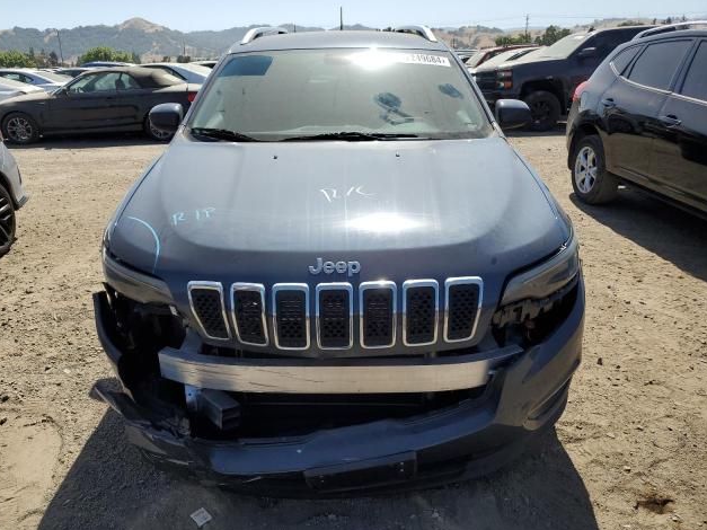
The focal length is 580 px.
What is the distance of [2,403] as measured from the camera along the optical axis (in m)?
3.10

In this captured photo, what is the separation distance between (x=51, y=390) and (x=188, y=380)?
1572 millimetres

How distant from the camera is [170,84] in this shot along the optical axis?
1166 cm

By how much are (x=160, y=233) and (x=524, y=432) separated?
155cm

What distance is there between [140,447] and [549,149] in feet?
29.9

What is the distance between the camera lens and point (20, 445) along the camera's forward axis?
2.79 meters

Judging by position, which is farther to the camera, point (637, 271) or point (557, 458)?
point (637, 271)

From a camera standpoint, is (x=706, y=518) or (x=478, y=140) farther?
(x=478, y=140)

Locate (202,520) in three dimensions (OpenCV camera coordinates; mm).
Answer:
(-602, 1018, 2325)

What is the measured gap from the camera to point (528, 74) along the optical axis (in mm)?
11322

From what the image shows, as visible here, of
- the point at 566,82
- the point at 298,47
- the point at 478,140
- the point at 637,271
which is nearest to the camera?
the point at 478,140

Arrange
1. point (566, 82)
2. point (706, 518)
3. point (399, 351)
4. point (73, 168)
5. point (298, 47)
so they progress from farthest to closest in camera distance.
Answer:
point (566, 82) → point (73, 168) → point (298, 47) → point (706, 518) → point (399, 351)

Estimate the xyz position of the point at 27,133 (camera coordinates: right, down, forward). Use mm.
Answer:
(-6621, -2668, 11822)

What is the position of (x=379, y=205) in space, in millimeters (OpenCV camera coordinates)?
(102, -232, 2293)

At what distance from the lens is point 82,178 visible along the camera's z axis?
8307 mm

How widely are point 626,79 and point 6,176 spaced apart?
5949mm

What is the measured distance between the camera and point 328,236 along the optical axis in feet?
6.87

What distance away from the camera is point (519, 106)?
3792mm

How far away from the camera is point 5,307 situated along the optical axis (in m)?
4.17

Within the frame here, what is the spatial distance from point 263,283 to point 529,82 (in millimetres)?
10858

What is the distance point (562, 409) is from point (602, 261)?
9.58 feet

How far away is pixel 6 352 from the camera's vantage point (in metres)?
3.58

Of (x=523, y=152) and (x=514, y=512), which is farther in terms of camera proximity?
(x=523, y=152)
